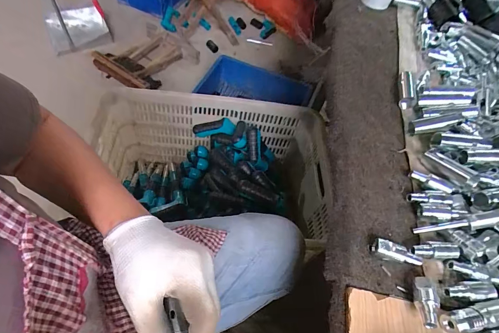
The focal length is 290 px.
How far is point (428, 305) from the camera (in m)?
0.288
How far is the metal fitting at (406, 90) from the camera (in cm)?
48.3
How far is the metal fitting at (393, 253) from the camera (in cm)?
32.4
